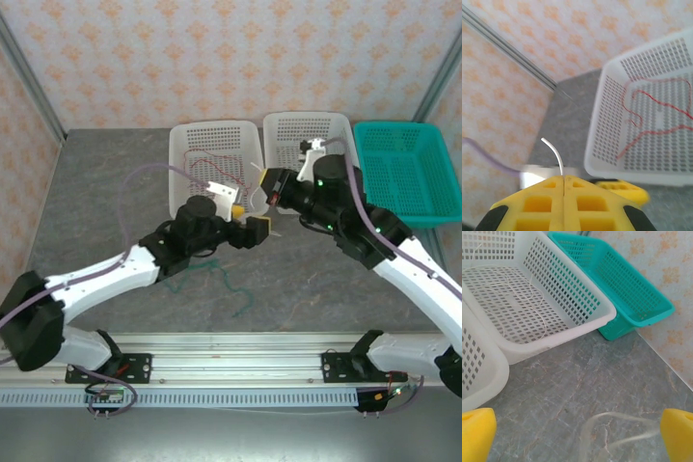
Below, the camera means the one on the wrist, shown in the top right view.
From where this photo was taken, how far away is the spot at pixel x=662, y=135 (centimetres)? Just the number.
46.0
Taking depth into account, what's the distance between the spot at pixel x=491, y=23 and the spot at pixel x=662, y=135 (centimetres)? Just the number.
71.3
The spot at pixel x=627, y=84 and the spot at pixel x=491, y=23: which is further from the camera?
spot at pixel x=491, y=23
